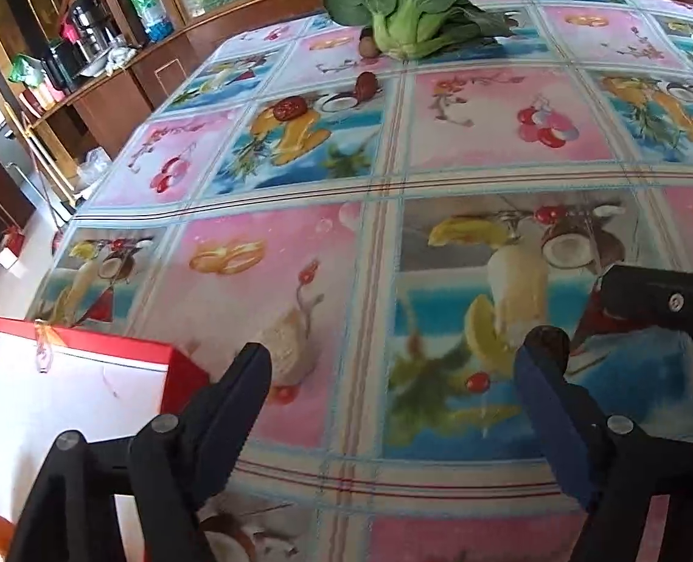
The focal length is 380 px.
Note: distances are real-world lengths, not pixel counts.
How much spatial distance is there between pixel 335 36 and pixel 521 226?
34.1cm

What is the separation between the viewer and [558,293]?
0.135 meters

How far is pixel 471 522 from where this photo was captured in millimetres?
101

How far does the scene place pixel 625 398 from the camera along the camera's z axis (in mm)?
104

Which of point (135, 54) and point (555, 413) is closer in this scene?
point (555, 413)

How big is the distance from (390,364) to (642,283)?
3.79 inches

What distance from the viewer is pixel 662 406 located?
9.5 cm

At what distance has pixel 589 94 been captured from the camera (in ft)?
0.649

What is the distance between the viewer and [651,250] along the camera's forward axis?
128 mm

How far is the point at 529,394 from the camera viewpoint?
9.2 cm

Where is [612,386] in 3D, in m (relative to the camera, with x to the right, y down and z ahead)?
(0.096, 0.041, 0.108)

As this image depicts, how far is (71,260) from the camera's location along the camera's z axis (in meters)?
0.249

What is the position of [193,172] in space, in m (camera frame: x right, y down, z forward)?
(-0.122, -0.082, 0.270)

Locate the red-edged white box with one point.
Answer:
(61, 397)

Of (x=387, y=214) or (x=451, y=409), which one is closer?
(x=451, y=409)

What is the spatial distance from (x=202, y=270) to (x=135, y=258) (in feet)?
0.232

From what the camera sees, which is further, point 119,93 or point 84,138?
point 84,138

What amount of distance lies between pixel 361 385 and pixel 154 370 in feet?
0.346

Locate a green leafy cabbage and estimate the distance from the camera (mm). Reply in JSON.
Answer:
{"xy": [406, 2], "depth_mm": 240}
